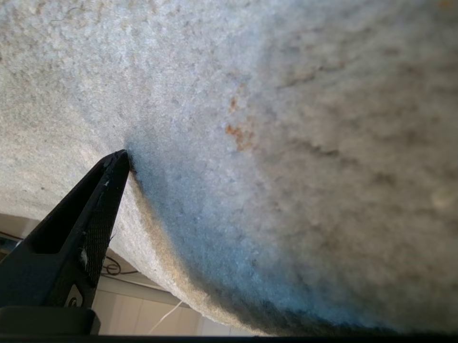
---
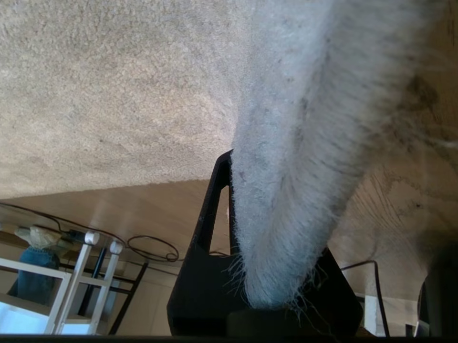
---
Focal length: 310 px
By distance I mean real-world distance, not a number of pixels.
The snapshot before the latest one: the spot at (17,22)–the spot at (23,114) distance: 72mm
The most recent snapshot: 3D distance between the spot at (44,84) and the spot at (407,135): 290mm
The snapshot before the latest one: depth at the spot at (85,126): 152mm
